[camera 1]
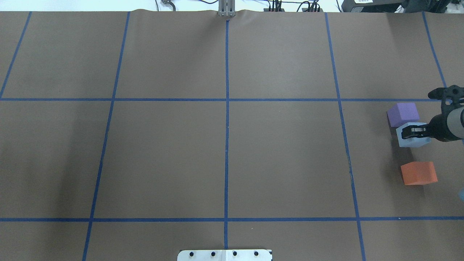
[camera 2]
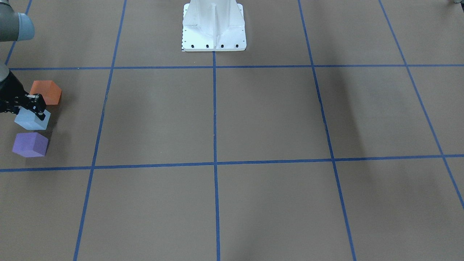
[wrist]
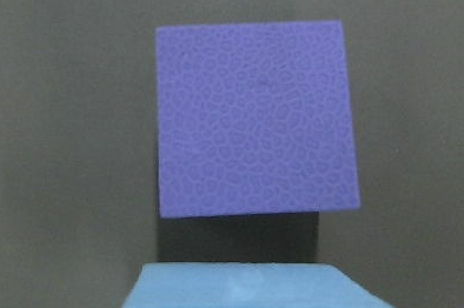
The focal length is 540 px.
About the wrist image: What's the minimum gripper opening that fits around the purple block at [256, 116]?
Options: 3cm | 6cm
6cm
